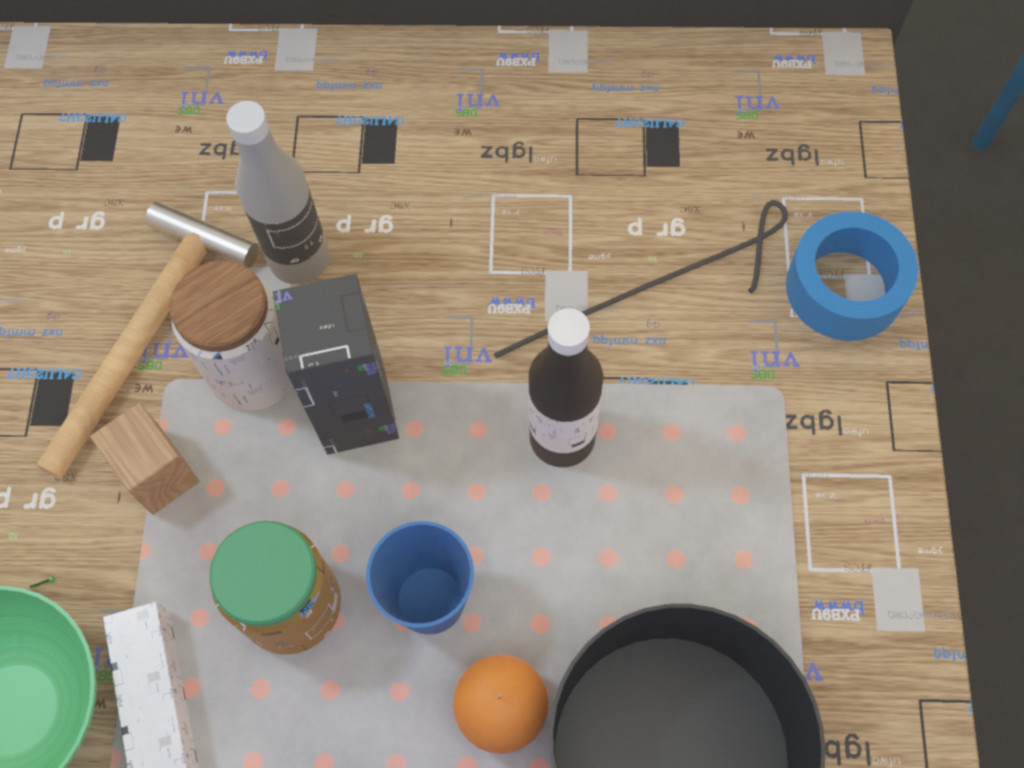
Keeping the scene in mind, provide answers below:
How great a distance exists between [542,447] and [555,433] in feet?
0.168

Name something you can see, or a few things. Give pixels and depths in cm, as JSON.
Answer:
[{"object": "hammer", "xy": [143, 324], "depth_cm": 110.7}]

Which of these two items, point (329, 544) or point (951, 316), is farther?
point (951, 316)

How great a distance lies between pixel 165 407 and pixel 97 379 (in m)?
0.065

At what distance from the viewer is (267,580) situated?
91.3 centimetres

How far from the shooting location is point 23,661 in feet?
3.313

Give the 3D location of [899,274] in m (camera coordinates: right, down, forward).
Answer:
(0.352, -0.099, 1.085)

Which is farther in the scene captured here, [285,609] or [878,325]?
[878,325]

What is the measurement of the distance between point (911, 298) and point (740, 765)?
1.523ft

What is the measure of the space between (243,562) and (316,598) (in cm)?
6.3

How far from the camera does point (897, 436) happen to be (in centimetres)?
107.7

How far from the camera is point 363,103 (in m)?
1.226

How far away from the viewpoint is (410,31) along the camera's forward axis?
126.0 cm

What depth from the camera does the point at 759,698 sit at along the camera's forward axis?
984 millimetres

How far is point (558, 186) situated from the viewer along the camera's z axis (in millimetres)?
1184

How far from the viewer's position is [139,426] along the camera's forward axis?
1.015 meters

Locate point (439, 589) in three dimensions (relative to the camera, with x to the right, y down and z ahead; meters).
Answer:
(-0.062, 0.176, 1.024)

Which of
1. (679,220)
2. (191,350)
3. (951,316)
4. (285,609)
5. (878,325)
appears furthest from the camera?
(951,316)
